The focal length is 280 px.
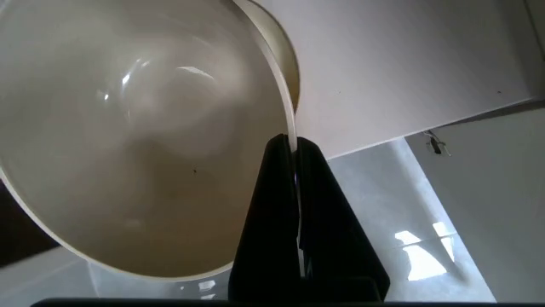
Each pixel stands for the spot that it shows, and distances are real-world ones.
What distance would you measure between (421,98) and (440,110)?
0.017m

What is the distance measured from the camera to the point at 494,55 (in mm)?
195

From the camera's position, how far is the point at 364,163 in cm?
61.7

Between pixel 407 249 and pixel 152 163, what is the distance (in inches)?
23.89

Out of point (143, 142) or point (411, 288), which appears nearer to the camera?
point (143, 142)

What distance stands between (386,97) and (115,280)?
33.02 inches

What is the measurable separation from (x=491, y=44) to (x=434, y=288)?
598 mm

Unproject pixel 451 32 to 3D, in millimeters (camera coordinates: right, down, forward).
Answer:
(130, -86, 196)

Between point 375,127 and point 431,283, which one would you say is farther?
point 431,283

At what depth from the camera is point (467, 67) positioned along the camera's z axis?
7.79 inches

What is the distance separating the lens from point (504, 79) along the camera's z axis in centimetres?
19.7

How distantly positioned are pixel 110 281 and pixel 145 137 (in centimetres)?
73.3

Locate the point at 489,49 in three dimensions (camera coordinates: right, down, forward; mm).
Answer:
(156, -74, 195)

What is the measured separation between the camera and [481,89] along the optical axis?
0.652 ft

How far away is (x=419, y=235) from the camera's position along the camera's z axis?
0.604 meters

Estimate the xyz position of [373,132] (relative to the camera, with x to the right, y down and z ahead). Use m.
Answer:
(0.078, -0.016, 0.212)

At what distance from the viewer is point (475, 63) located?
197 mm

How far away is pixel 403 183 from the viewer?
1.981 feet

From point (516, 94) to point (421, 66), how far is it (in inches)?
2.76

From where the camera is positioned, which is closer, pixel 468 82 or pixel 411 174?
pixel 468 82

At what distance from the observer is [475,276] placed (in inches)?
23.29
